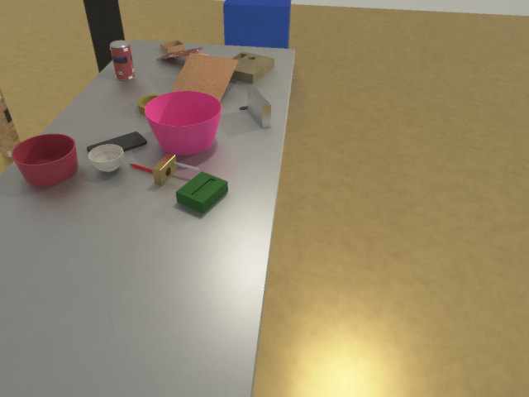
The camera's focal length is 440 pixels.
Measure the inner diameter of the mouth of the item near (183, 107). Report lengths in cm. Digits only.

20.1

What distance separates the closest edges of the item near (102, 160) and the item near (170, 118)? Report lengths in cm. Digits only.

9.3

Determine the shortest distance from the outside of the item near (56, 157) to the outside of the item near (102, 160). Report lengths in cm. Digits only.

3.1

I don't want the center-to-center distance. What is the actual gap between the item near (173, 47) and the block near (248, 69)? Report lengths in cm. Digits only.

25.9

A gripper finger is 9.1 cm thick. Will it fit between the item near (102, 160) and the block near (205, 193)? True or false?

true

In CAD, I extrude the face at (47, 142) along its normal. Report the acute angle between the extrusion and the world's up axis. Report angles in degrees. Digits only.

83

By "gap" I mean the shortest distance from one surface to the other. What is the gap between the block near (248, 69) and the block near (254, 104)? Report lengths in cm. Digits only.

18.8

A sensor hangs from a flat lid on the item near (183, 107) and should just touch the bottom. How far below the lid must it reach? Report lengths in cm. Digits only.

9.9

